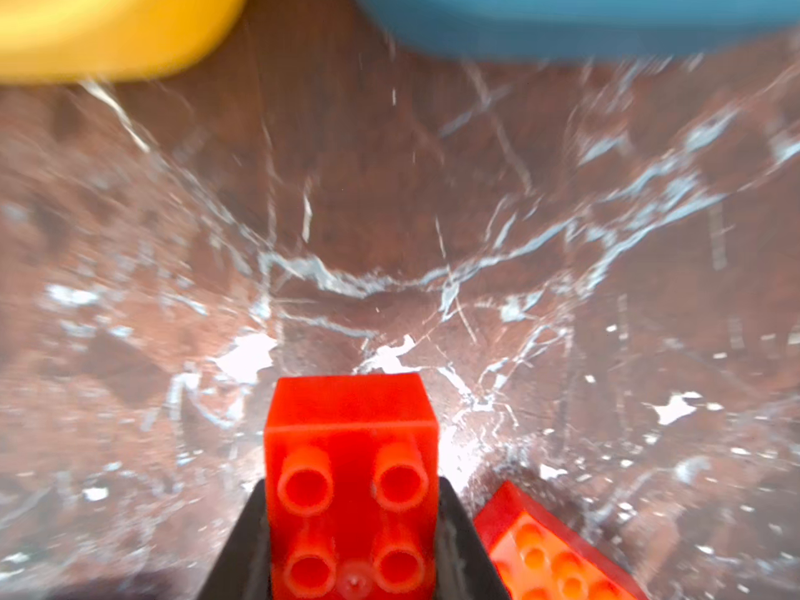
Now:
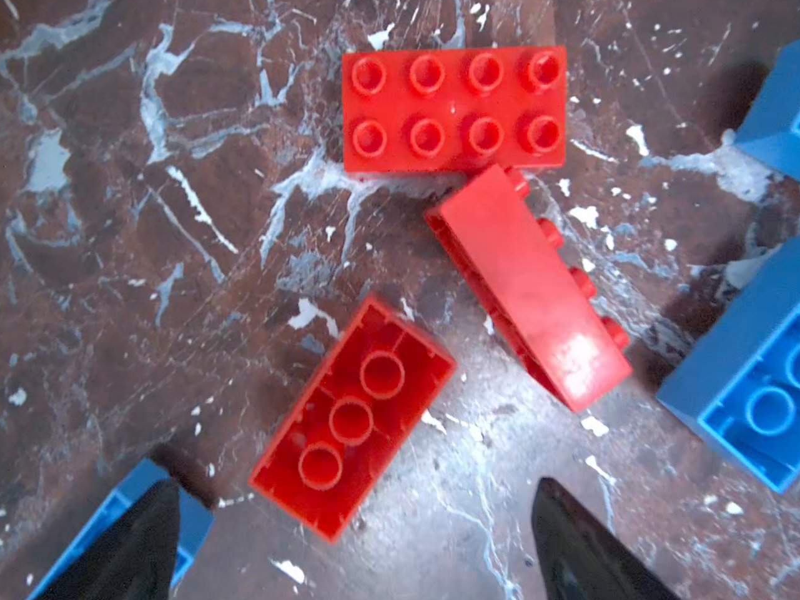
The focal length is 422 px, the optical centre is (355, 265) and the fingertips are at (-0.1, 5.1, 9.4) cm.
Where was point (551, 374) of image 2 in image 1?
out of view
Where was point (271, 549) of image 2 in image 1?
out of view
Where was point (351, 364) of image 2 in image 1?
out of view
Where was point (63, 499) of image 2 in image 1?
[76, 586]
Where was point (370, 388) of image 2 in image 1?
out of view
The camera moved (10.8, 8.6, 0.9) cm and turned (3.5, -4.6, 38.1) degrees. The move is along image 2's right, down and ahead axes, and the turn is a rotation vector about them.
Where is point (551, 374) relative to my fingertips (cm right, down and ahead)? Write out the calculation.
Same point in image 1: out of view, so can't triangulate
Depth: about 11.4 cm
Right of the camera = (x - centre x) * depth / focal length = (551 - 355) * 11.4 / 422 = 5.3 cm
Down from the camera = (y - centre y) * depth / focal length = (374 - 265) * 11.4 / 422 = 2.9 cm
From the fingertips = (right, down, depth) - fingertips = (5.3, 2.9, 11.4) - (-0.1, 5.1, 9.4) = (5.4, -2.2, 2.0) cm
Between the fingers? no
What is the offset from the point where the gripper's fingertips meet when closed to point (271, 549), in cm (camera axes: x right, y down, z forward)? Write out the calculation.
Same point in image 1: out of view, so can't triangulate
Depth: about 15.2 cm
Right of the camera: about -3.0 cm
Down from the camera: about 9.6 cm
From the fingertips = (right, down, depth) - fingertips = (-3.0, 9.6, 15.2) - (-0.1, 5.1, 9.4) = (-2.9, 4.5, 5.8) cm
Between the fingers? no
